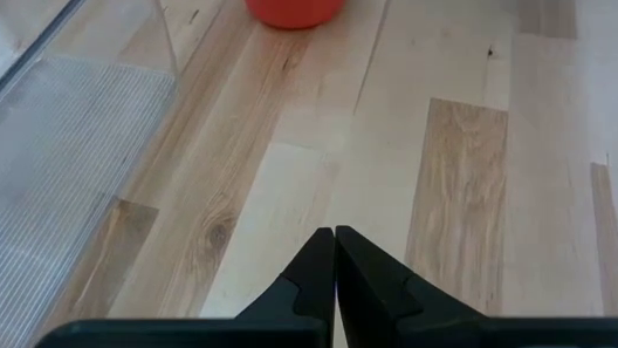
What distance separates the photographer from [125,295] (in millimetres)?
178

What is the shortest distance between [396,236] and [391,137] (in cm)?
6.0

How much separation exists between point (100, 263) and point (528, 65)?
0.915ft

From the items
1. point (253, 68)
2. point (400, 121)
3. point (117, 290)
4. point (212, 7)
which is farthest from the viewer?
point (212, 7)

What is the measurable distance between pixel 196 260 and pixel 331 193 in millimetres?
78

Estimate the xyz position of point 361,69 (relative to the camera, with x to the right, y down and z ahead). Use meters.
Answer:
(0.034, -0.068, 0.249)

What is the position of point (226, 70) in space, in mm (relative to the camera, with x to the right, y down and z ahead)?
(-55, -69, 252)

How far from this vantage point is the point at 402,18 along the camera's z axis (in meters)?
0.274

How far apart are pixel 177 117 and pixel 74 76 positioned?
87 mm

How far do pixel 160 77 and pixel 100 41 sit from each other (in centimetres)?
6.5

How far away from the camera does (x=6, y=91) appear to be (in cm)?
24.8

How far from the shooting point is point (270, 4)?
0.819ft

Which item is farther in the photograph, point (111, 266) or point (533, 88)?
point (533, 88)

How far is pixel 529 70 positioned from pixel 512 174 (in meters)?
0.082

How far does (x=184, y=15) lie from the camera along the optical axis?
28.3 centimetres

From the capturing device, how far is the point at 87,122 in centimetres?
23.3

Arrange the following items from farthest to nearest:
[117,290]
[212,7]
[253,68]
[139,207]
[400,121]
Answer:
[212,7] → [253,68] → [400,121] → [139,207] → [117,290]

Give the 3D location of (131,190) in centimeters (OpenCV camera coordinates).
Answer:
(-9.9, 0.9, 20.8)

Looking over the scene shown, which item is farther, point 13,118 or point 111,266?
point 13,118

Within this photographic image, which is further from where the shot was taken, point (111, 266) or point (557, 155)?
point (557, 155)

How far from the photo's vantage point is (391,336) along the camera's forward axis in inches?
2.37

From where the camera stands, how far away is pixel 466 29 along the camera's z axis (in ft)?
0.872

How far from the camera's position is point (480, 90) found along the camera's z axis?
0.238 m
